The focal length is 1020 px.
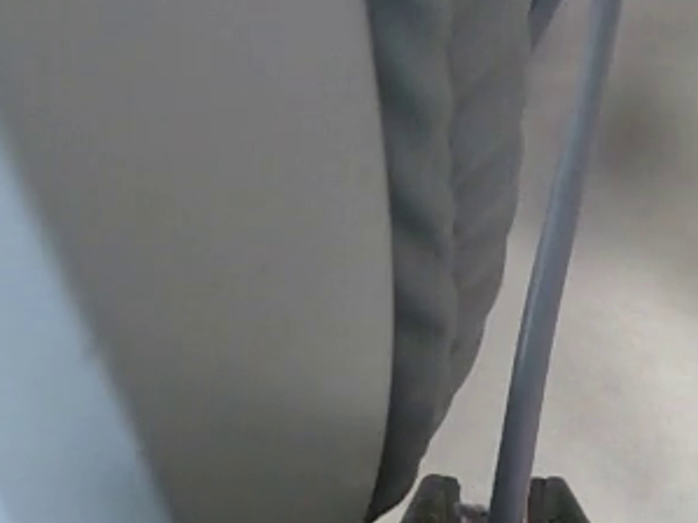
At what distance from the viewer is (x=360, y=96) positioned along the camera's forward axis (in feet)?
0.280

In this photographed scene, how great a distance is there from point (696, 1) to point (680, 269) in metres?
0.058

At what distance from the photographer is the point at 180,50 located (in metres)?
0.072

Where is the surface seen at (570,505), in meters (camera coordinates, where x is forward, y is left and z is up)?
(0.124, -0.028, -0.031)

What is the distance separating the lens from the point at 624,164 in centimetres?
23.5

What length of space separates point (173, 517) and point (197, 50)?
35mm

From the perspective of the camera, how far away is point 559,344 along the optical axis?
0.250 metres

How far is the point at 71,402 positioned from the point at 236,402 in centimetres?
1.3

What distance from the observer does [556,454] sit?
0.248 meters

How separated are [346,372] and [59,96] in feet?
0.118

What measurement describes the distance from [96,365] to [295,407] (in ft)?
0.067

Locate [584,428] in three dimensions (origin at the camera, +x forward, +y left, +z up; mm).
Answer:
(240, -58, -40)

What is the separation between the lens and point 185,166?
7.4cm

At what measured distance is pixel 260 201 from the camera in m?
0.079

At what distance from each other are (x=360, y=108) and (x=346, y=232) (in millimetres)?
10

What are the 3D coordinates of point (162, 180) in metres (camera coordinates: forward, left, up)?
(0.073, 0.012, 0.005)

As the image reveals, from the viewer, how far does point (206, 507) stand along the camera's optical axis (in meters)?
0.082

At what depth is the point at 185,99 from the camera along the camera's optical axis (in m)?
0.073
